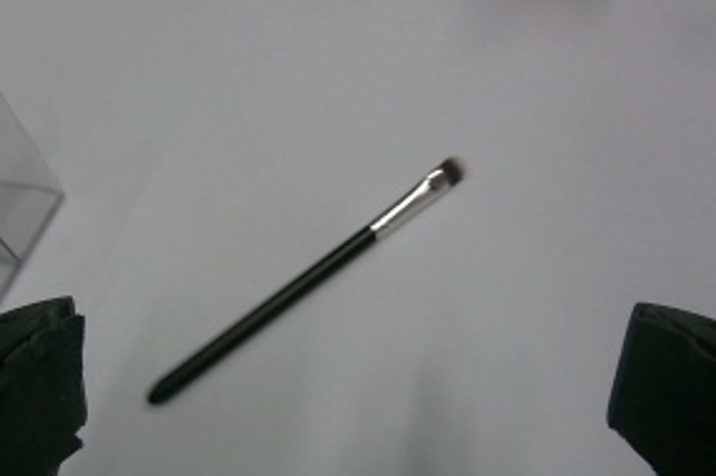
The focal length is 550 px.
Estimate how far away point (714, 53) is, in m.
0.255
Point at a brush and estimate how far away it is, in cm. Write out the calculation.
Location: (304, 284)
Edges: (151, 401), (459, 165)
Size in the image = √((459 - 151)² + (401 - 165)²) = 388 px
Physical size ≈ 15.7 cm
Distance = focal length · physical size / size in the image = 550 · 15.7 / 388 = 22.3 cm
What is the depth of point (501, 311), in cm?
19.2
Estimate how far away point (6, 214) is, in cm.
21.2
